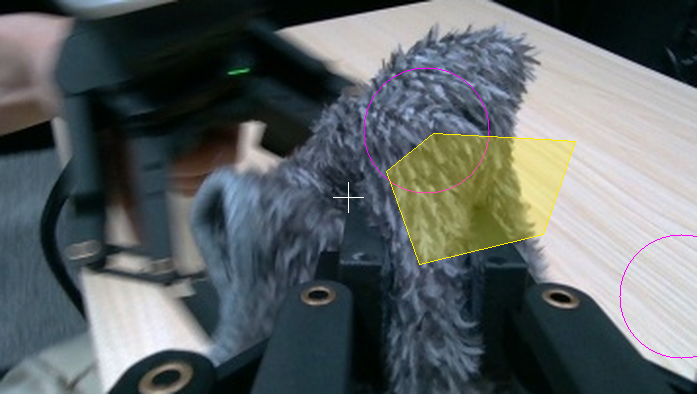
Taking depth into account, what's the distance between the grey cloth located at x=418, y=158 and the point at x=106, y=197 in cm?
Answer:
10.9
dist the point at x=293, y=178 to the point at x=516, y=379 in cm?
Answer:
5.8
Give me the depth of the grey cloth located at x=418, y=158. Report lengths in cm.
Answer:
8.1
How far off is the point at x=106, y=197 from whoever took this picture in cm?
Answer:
14.0
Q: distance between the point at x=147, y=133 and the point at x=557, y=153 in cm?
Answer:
32.6
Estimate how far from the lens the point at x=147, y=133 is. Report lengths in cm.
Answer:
15.3
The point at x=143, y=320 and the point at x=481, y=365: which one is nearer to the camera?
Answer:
point at x=481, y=365
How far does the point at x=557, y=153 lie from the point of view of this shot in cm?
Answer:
35.9
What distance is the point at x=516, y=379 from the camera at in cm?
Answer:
6.8
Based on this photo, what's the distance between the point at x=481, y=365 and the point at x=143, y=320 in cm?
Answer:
22.1
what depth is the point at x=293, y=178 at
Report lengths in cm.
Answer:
9.4
